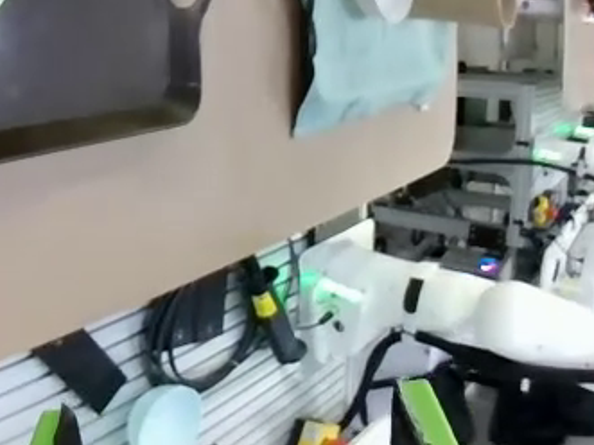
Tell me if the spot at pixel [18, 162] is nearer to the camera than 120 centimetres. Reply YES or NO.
YES

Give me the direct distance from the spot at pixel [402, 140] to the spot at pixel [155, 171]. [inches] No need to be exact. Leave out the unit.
21

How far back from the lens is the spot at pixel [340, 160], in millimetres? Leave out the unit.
966

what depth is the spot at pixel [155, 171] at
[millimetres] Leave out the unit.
661

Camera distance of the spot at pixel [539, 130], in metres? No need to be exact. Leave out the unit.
2.57

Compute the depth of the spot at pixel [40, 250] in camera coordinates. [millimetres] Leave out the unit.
537

